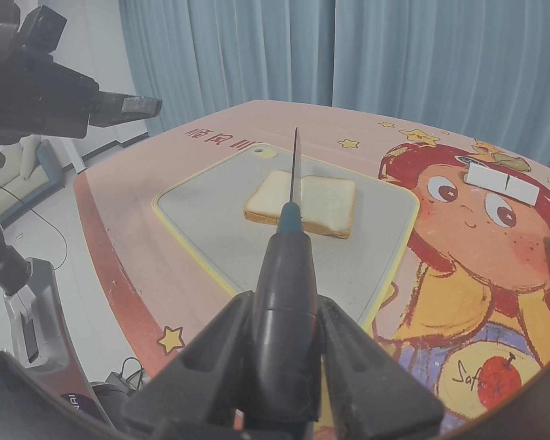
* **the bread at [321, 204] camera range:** 19.0 centimeters
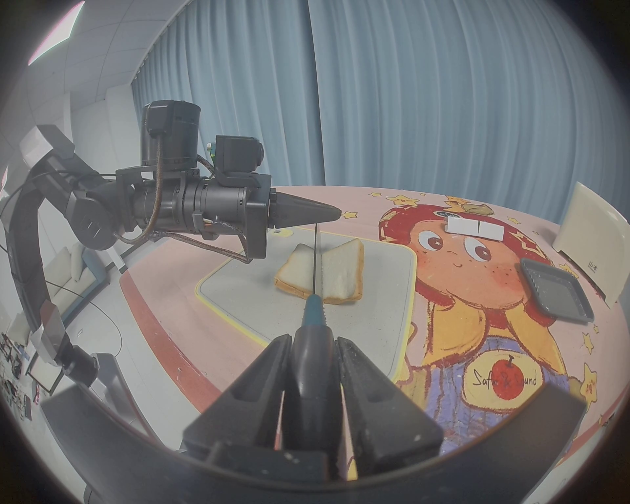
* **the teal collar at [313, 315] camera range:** 8.6 centimeters
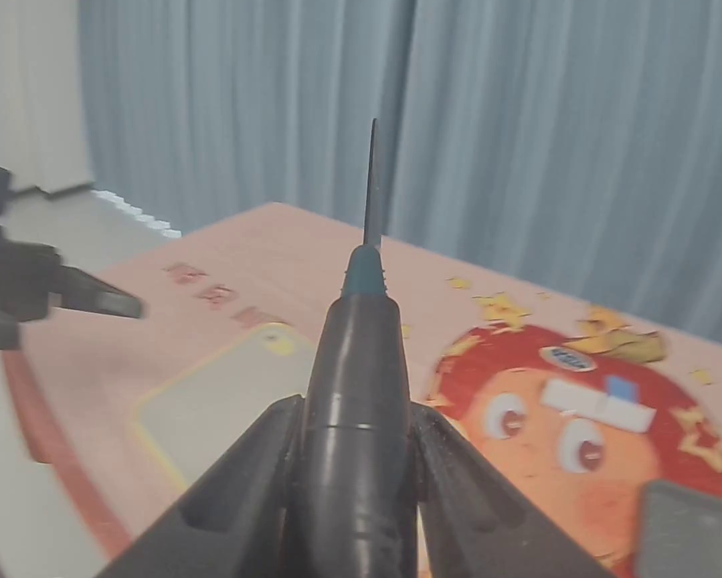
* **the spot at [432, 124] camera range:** 93.2 centimeters
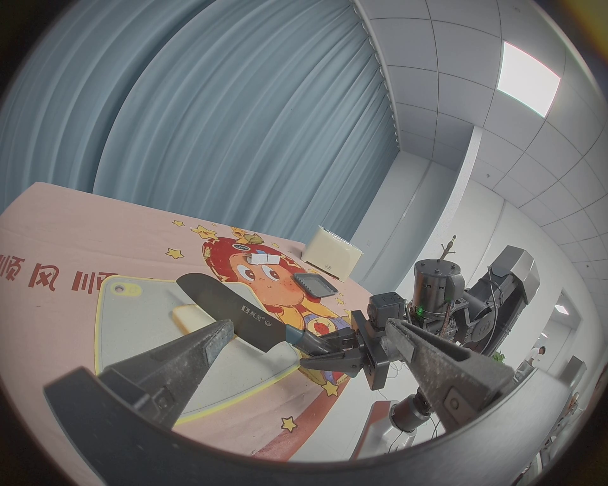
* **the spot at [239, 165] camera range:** 97.7 centimeters
